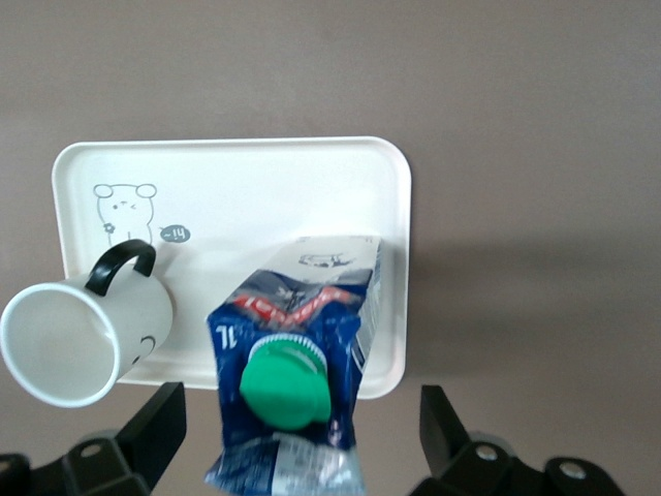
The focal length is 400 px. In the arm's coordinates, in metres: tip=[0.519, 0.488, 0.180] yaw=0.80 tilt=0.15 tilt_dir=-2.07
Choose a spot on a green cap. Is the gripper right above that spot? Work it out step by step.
Green cap: at (283, 388)
Spot straight below the gripper: (306, 395)
Offset right in the image ≈ -0.005 m
Offset up in the image ≈ 0.011 m
Image right, in the arm's axes = (cos(yaw), sin(yaw)) = (cos(0.80), sin(0.80)) = (0.697, 0.717)
Image up, in the arm's axes = (-sin(yaw), cos(yaw)) = (-0.717, 0.697)
Move = offset right × image right + offset up × image up = -0.005 × (0.697, 0.717) + 0.011 × (-0.717, 0.697) = (-0.011, 0.004) m
Target = tip + move = (0.519, 0.488) + (-0.011, 0.004) = (0.508, 0.492) m
Distance to move = √((-0.011)² + 0.004²) = 0.012 m
Lined up (within 0.02 m)? 0.012 < 0.02, so yes
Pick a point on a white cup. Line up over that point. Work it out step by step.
White cup: at (74, 333)
Spot straight below the gripper: (306, 395)
Offset right in the image ≈ -0.231 m
Offset up in the image ≈ -0.036 m (measured in the arm's xy plane; from this camera angle, the point appears above the landing spot)
Image right, in the arm's axes = (cos(yaw), sin(yaw)) = (cos(0.80), sin(0.80)) = (0.697, 0.717)
Image up, in the arm's axes = (-sin(yaw), cos(yaw)) = (-0.717, 0.697)
Move = offset right × image right + offset up × image up = -0.231 × (0.697, 0.717) + (-0.036) × (-0.717, 0.697) = (-0.135, -0.191) m
Target = tip + move = (0.519, 0.488) + (-0.135, -0.191) = (0.384, 0.297) m
Distance to move = √((-0.135)² + (-0.191)²) = 0.234 m
Lined up before the move (within 0.02 m)? 0.234 ≥ 0.02, so no
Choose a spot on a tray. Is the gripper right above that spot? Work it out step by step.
Tray: at (217, 204)
Spot straight below the gripper: (306, 395)
Offset right in the image ≈ -0.116 m
Offset up in the image ≈ 0.070 m
Image right, in the arm's axes = (cos(yaw), sin(yaw)) = (cos(0.80), sin(0.80)) = (0.697, 0.717)
Image up, in the arm's axes = (-sin(yaw), cos(yaw)) = (-0.717, 0.697)
Move = offset right × image right + offset up × image up = -0.116 × (0.697, 0.717) + 0.070 × (-0.717, 0.697) = (-0.131, -0.034) m
Target = tip + move = (0.519, 0.488) + (-0.131, -0.034) = (0.388, 0.454) m
Distance to move = √((-0.131)² + (-0.034)²) = 0.135 m
Lined up (within 0.02 m)? 0.135 ≥ 0.02, so no
